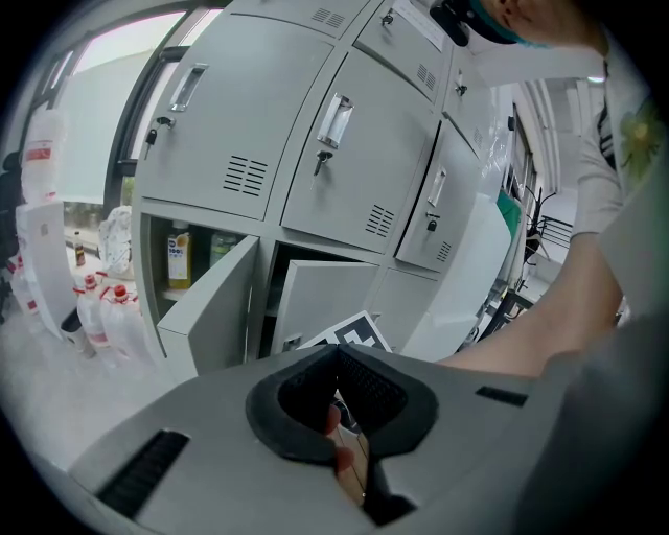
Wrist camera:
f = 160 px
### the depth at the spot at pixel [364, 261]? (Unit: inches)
~15 in

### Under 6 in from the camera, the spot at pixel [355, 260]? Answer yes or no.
no

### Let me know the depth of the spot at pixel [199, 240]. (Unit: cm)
~42 cm

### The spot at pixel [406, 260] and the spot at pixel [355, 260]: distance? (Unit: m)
~0.14 m

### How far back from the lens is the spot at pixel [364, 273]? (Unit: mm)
~374 mm

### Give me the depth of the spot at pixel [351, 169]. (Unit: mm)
~275 mm

